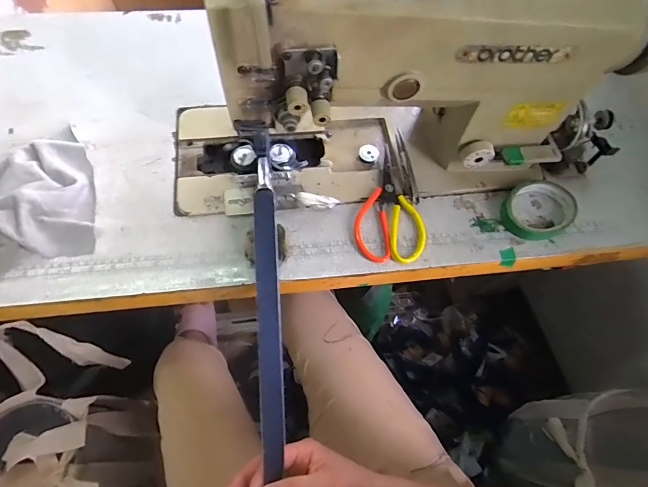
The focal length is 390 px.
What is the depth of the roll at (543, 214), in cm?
53.5
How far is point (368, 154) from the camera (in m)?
0.56
